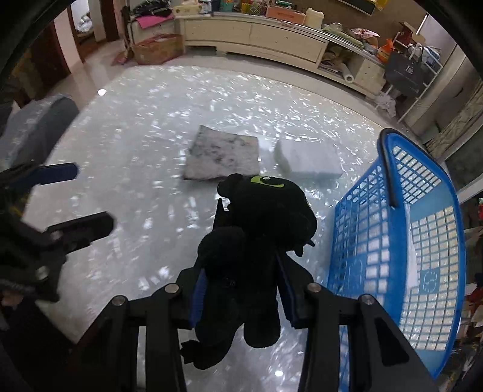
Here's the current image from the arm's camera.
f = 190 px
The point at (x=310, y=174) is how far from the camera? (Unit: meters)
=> 0.213 meters
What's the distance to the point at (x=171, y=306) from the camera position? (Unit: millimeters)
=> 65 millimeters
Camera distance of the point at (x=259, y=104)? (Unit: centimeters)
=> 26.9 centimeters
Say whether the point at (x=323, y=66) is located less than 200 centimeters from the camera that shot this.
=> yes
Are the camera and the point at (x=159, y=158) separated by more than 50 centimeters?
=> no
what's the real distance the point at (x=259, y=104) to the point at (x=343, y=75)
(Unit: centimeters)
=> 144.4 centimeters
